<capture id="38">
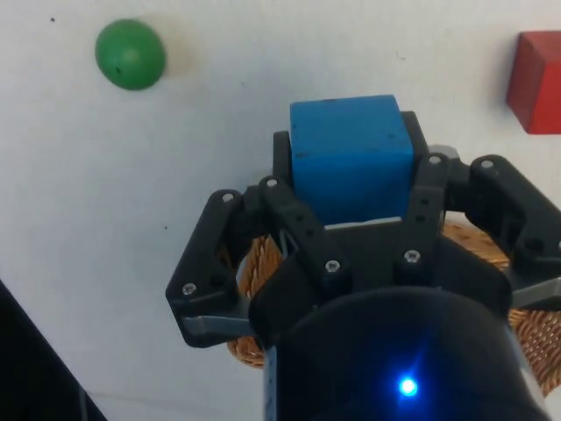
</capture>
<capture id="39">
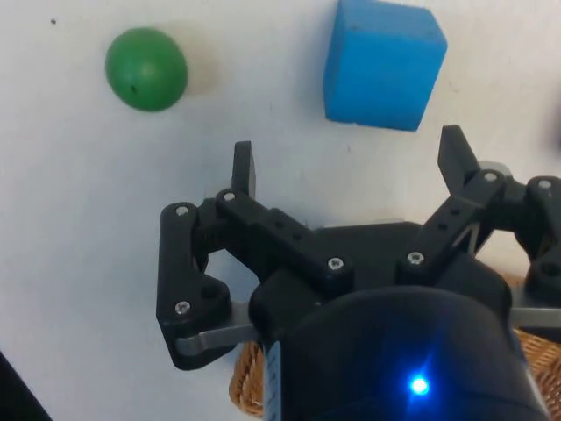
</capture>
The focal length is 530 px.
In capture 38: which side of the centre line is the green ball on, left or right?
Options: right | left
left
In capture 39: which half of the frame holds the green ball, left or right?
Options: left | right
left
